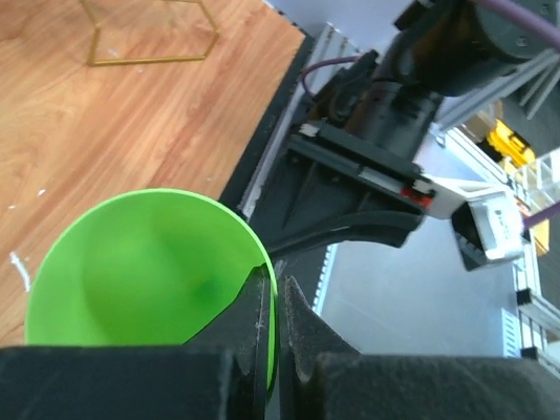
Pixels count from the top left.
[request] Give me the depth of the point at [334, 327]. Give it in millimetres.
[reply] 456mm
[request] depth from camera for the point at [201, 188]
Give it in millimetres.
[reply] 442mm
[request] Tell me how far into the scene the point at [408, 227] sits, measured from the camera. Give it in millimetres.
[reply] 255mm
[request] what is distance of the point at [35, 14] to the camera
Give it in millimetres.
[reply] 419mm
